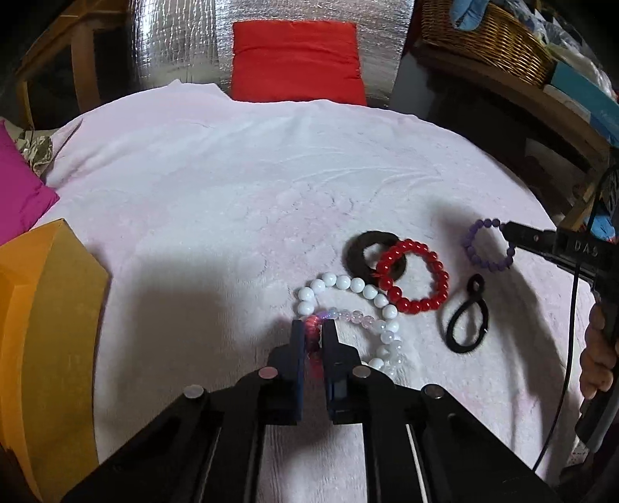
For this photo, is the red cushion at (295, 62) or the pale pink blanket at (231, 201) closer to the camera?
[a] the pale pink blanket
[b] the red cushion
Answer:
a
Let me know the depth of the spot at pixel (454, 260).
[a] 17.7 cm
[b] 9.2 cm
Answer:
a
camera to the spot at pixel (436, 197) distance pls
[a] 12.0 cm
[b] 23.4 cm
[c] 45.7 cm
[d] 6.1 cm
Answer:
b
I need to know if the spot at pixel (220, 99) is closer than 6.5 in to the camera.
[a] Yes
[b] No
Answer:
b
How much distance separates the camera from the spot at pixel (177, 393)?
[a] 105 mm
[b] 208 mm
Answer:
a
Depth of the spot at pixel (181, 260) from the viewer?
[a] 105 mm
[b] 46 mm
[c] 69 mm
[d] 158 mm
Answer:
d
